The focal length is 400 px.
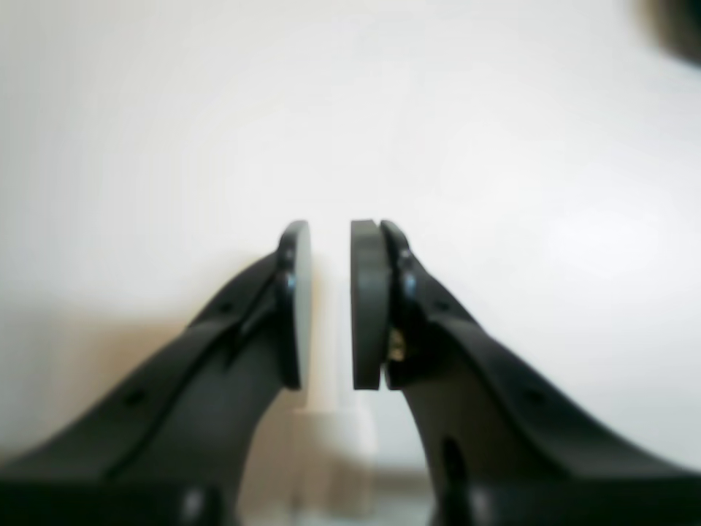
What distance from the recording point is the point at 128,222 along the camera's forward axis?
17.6 centimetres

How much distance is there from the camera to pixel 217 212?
16.9 cm

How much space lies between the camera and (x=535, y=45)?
0.501 ft

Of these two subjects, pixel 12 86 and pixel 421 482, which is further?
pixel 12 86

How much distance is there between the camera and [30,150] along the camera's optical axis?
188mm

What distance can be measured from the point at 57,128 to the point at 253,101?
10.0cm

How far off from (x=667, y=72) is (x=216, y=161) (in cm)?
17.5

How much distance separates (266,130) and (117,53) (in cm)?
8.6

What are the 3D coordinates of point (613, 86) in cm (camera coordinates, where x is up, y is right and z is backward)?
(6.4, 9.5, -14.7)

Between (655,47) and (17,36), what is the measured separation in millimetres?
285

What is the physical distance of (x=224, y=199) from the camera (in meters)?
0.17

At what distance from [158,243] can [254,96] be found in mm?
77

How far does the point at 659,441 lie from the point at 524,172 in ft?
0.34

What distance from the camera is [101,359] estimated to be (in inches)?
6.89

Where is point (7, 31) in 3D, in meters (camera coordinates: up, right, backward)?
(0.118, -0.175, -0.195)

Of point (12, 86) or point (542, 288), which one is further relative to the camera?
point (12, 86)

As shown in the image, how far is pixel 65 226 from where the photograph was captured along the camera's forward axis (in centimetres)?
18.2

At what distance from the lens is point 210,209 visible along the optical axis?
0.17 m

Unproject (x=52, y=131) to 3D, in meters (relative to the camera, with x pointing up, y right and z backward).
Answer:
(0.063, -0.144, -0.186)

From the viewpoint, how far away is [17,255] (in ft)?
0.61
